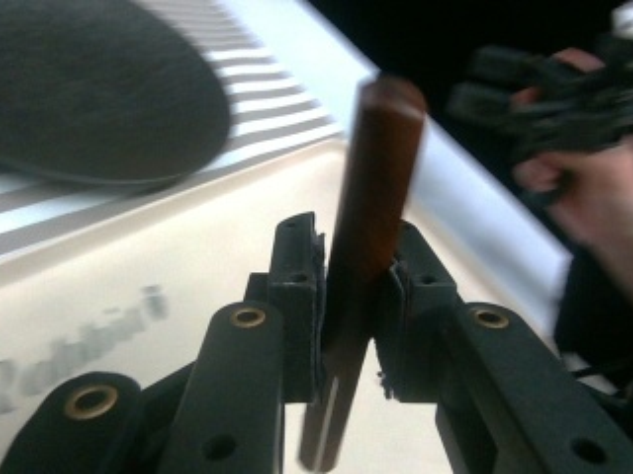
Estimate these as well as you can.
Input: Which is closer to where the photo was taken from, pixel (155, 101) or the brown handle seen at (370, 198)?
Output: the brown handle seen at (370, 198)
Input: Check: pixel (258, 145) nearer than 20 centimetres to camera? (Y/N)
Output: N
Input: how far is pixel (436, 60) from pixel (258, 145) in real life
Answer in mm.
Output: 917 millimetres
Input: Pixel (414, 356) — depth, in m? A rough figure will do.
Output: 0.08 metres
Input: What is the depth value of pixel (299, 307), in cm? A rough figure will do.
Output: 8 centimetres
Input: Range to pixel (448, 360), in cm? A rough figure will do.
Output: 7 centimetres
